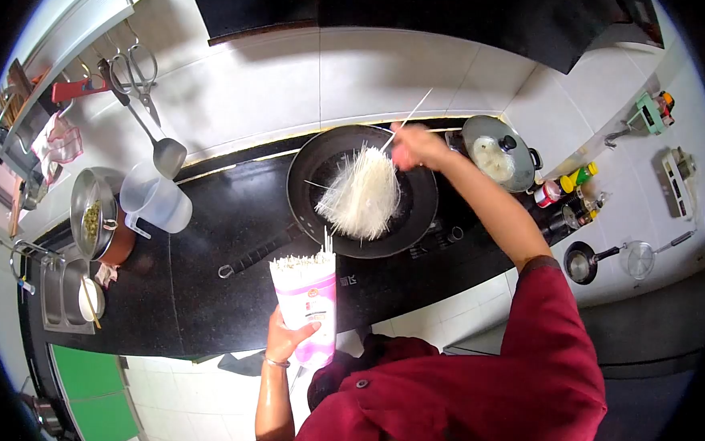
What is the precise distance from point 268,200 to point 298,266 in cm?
43.8

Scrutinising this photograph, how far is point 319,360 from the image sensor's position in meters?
0.414

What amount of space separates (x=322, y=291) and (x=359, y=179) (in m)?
0.349

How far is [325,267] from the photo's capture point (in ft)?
1.149

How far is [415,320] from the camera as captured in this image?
1.351 meters

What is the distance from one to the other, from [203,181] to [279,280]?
571 millimetres

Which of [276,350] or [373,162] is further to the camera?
[373,162]

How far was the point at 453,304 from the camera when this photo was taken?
4.347 feet

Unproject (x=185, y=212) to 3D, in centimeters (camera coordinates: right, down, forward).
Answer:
(-50.6, -2.5, 62.5)

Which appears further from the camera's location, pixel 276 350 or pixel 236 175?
pixel 236 175

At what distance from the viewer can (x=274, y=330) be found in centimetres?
36.2

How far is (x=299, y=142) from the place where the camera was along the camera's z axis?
735mm

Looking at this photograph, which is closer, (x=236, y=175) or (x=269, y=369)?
(x=269, y=369)

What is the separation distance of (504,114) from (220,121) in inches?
40.65

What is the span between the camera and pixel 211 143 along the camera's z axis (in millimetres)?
613

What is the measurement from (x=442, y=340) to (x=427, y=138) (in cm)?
129.9

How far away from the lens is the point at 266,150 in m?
0.714

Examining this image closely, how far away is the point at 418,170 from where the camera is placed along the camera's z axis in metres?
0.631

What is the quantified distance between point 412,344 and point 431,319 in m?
0.887

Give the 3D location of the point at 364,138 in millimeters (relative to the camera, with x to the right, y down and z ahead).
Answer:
(34, -222, 640)

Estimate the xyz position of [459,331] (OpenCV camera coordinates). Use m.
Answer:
(0.646, 0.668, 1.273)
